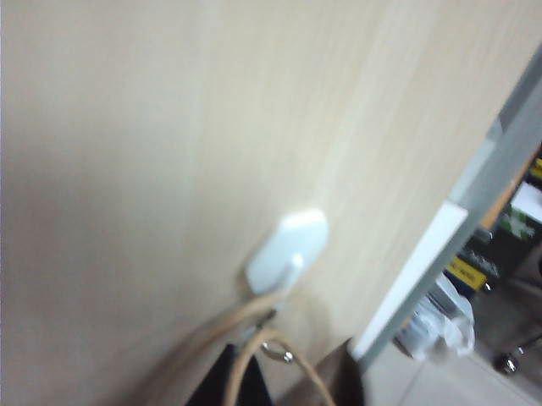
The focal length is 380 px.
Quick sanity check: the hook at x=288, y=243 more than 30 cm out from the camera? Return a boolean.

False

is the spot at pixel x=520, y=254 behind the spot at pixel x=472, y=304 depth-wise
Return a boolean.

False

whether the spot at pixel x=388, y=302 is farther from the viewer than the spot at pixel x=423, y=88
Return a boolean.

True

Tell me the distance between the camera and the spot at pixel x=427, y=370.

The spot at pixel x=427, y=370 sits 126.3 cm from the camera.

